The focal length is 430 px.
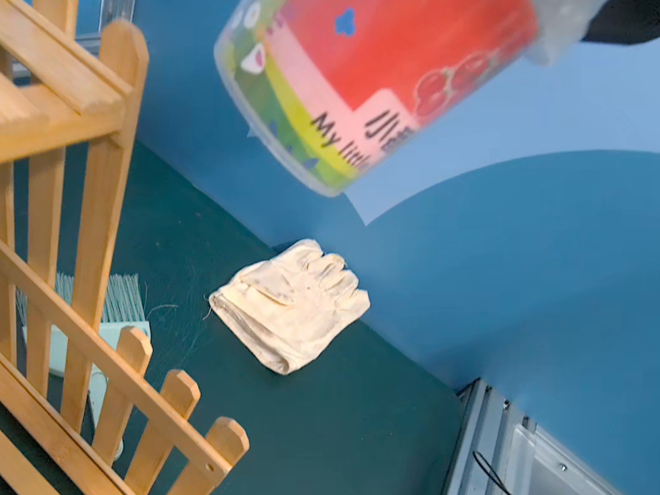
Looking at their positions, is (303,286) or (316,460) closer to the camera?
(316,460)

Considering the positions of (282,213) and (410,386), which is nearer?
(410,386)

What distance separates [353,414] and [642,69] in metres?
0.389

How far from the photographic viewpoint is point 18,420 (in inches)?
10.78

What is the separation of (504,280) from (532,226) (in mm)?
66

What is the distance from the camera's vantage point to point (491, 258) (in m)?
0.570

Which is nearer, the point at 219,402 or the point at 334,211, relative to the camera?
the point at 219,402

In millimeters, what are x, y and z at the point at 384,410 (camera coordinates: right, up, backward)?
(58, -176, -499)

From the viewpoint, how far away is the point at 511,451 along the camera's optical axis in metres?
0.558

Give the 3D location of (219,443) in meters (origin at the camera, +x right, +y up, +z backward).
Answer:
(-0.057, -0.096, -0.208)

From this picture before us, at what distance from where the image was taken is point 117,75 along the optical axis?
151mm

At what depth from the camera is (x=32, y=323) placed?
0.806 ft

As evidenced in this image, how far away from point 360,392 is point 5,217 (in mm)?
397

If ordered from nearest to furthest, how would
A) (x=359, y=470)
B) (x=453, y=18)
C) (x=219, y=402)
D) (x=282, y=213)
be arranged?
(x=453, y=18), (x=219, y=402), (x=359, y=470), (x=282, y=213)

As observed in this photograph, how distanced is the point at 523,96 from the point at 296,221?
11.11 inches

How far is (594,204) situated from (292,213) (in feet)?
1.087

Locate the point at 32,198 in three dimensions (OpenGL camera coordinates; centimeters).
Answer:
(-15.3, 2.5, -19.8)

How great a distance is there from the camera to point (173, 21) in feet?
1.953

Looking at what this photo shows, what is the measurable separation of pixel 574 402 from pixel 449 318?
17.3 centimetres

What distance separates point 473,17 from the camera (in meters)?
0.100

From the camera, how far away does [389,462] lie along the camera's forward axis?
0.453 meters

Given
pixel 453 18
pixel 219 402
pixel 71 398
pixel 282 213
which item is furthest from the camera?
pixel 282 213

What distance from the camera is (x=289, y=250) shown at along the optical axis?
58.5 cm
